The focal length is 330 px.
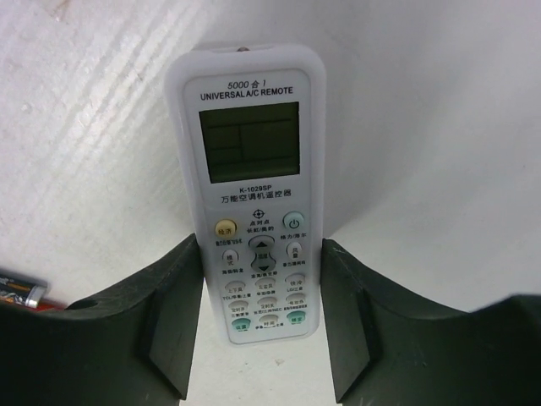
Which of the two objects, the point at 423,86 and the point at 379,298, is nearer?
the point at 379,298

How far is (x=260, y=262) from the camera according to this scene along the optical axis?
130mm

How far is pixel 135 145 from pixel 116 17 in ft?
0.14

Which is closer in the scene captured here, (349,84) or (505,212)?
(349,84)

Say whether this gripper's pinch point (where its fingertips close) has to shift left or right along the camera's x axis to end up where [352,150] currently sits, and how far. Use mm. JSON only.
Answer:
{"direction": "right", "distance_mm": 37}

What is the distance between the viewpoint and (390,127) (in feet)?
0.43

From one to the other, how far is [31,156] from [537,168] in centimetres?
21.0

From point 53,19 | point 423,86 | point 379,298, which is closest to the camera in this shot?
point 379,298

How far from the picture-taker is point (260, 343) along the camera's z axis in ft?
0.50

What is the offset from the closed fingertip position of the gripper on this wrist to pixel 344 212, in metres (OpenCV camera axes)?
(0.037, -0.014, 0.001)

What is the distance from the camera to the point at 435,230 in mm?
160

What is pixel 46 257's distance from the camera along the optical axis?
149 mm

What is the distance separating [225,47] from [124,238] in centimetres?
9.1

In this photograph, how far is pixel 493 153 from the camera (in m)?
0.14

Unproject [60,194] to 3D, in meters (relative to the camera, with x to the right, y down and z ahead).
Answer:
(-0.084, -0.003, 0.134)

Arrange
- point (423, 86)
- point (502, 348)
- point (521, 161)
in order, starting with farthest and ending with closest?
point (521, 161), point (423, 86), point (502, 348)

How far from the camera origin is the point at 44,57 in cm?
10.8

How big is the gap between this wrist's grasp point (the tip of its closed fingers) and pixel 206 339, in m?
0.08

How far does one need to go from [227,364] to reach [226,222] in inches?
4.80

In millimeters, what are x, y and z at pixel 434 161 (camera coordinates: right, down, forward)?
(70, -17, 140)

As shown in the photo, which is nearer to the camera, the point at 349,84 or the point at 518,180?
the point at 349,84

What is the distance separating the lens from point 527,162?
0.474ft

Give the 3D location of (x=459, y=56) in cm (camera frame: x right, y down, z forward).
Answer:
(6.9, -5.3, 11.9)

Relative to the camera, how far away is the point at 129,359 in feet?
0.22

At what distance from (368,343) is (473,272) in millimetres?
134

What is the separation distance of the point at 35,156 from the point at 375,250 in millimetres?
152

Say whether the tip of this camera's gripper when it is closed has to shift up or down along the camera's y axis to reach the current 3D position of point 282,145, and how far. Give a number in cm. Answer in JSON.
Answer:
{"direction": "up", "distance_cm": 3.7}
